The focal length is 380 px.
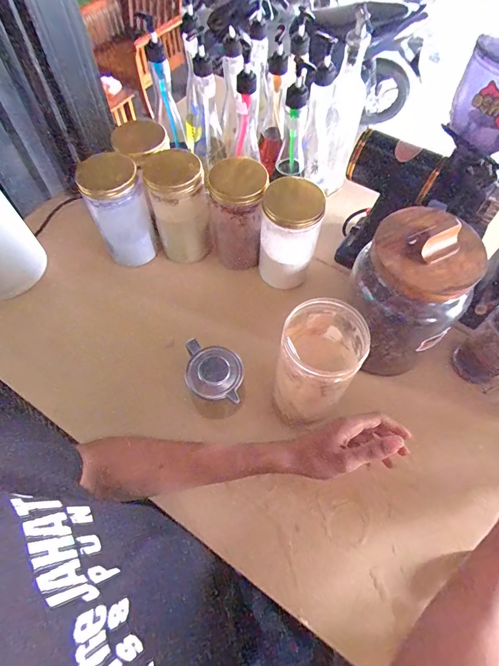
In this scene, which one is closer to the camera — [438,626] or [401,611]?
[438,626]

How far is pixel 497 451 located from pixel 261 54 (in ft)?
2.49

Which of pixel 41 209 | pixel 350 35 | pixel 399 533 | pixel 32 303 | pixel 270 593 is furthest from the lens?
pixel 41 209

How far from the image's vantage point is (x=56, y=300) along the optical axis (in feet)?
2.10

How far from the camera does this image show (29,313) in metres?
0.64

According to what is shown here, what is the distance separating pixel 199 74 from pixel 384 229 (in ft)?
1.36

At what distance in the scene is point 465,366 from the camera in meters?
0.58

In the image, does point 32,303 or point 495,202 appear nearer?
point 495,202

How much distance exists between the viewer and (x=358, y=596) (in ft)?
1.49

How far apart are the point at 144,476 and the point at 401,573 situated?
13.32 inches

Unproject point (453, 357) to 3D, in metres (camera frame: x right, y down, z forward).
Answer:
(0.324, 0.038, 0.602)

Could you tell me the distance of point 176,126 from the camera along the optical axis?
2.390ft

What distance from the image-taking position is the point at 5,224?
22.68 inches

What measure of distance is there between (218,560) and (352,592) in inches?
6.52

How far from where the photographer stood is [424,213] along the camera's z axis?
45.7cm

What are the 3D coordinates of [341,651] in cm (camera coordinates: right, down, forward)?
(10.2, 35.3, 41.8)

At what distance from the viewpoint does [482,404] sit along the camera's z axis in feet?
1.91

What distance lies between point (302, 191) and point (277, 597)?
52.7cm

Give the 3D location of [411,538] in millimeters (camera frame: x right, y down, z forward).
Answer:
(209, 264, 485)

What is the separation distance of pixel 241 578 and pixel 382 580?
174 mm

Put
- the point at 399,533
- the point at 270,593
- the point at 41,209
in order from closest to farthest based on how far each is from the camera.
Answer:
the point at 270,593
the point at 399,533
the point at 41,209

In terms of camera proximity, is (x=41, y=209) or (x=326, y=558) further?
(x=41, y=209)

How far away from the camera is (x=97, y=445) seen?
0.45 metres
